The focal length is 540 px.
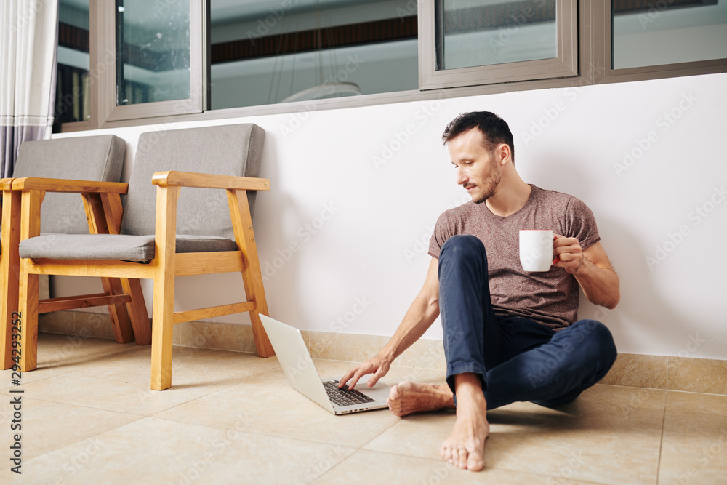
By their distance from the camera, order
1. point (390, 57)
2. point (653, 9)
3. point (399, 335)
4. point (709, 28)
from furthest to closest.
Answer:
point (390, 57)
point (709, 28)
point (653, 9)
point (399, 335)

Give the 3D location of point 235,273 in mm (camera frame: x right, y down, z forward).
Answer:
(-508, 122, 2148)

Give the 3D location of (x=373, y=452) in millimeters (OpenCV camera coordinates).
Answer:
(20, 423, 1086)

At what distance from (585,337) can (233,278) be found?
1.41 meters

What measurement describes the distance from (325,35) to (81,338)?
4405 mm

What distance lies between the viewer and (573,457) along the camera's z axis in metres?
1.05

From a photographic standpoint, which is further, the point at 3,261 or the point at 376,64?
the point at 376,64

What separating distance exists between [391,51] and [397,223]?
4761 millimetres

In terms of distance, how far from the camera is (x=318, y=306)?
79.8 inches

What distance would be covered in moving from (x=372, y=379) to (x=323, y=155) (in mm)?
914

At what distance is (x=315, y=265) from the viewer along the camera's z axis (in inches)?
79.8

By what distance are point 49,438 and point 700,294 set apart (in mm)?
1712

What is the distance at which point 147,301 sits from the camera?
7.56 feet

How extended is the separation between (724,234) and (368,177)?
3.61 ft

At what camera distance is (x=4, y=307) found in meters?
1.83

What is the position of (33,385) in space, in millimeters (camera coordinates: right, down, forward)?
(-995, 431, 1624)

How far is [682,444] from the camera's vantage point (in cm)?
112

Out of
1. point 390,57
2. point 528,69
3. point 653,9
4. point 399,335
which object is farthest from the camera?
point 390,57

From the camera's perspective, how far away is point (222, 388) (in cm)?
159

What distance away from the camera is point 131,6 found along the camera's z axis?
258cm

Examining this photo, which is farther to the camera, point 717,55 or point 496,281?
point 717,55

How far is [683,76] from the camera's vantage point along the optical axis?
1584mm

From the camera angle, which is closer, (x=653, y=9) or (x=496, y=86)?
(x=496, y=86)
